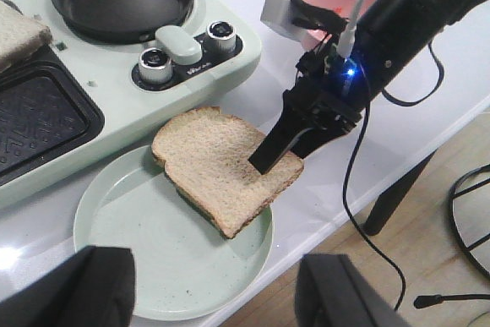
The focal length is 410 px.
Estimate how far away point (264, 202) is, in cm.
39.0
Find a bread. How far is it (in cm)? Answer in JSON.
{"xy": [204, 147], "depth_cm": 42.4}
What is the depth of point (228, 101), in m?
0.503
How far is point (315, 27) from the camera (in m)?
0.348
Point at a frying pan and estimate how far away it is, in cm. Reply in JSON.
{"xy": [111, 20], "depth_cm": 47.9}
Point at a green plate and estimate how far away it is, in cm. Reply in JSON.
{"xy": [192, 269], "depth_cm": 38.1}
